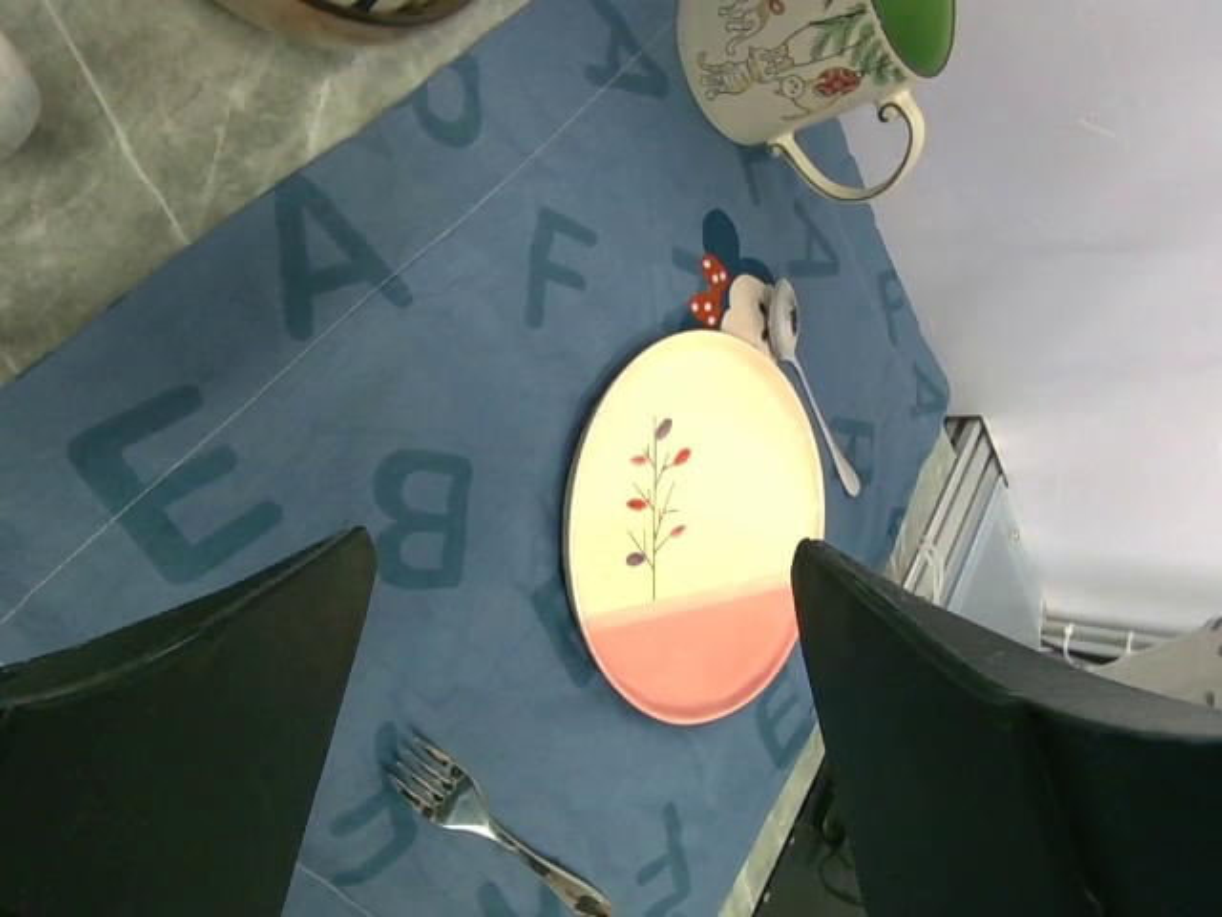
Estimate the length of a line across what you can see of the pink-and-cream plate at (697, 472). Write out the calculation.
Actual size ≈ 20.7 cm
Edges: (644, 712), (738, 340)
Size in the image = sqrt((738 - 644)^2 + (712 - 340)^2) = 384 px
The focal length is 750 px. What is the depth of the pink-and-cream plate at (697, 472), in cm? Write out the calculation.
Distance from the camera = focal length * actual size / size in the image = 750 * 20.7 / 384 = 40.4 cm
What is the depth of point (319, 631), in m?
0.12
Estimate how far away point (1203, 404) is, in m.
0.55
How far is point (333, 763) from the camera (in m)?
0.27
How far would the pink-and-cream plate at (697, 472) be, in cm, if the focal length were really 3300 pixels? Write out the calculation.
Distance from the camera = focal length * actual size / size in the image = 3300 * 20.7 / 384 = 177.9 cm
